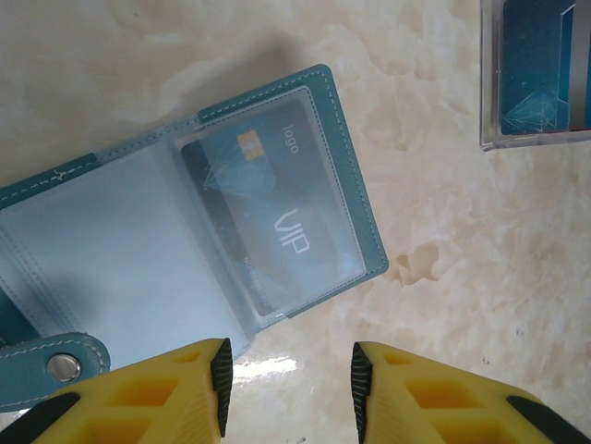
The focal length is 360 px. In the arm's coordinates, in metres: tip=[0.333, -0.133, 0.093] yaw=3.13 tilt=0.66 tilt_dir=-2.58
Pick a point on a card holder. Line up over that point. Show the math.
Card holder: at (210, 227)
Where the gripper would land: (204, 292)
Gap right in the image ≈ 0.005 m
Gap up in the image ≈ 0.026 m
Image right, in the arm's axes = (cos(yaw), sin(yaw)) = (cos(3.13), sin(3.13)) = (-1.000, 0.012)
Image up, in the arm's axes = (-sin(yaw), cos(yaw)) = (-0.012, -1.000)
Move = gap right × image right + gap up × image up = 0.005 × (-1.000, 0.012) + 0.026 × (-0.012, -1.000) = (-0.005, -0.026) m
New position = tip + move = (0.333, -0.133) + (-0.005, -0.026) = (0.328, -0.159) m
Length of the move = √((-0.005)² + (-0.026)²) = 0.026 m
Lined up before the move (within 0.02 m)? 0.026 ≥ 0.02, so no
